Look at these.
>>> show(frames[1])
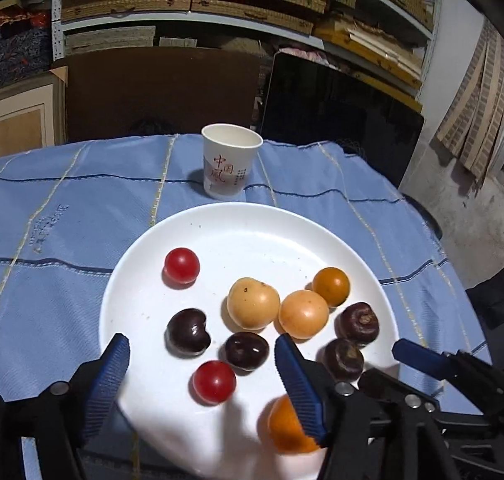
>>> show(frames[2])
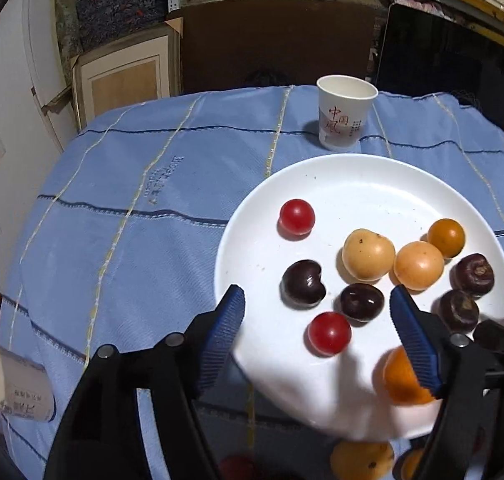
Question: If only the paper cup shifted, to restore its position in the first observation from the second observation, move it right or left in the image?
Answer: Left.

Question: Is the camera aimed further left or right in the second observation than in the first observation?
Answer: Left.

